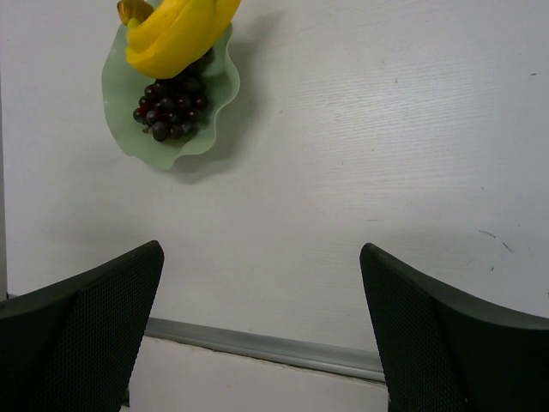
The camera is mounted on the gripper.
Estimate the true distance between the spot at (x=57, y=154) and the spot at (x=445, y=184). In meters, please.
Approximately 0.653 meters
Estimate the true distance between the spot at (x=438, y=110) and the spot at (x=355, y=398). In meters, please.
Approximately 0.343 meters
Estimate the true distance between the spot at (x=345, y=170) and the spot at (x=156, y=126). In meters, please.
Approximately 0.253 meters
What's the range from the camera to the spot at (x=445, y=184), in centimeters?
Approximately 35.6 centimeters
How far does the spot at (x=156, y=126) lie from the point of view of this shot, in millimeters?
Approximately 444 millimeters
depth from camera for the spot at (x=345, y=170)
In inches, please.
Approximately 15.8 inches
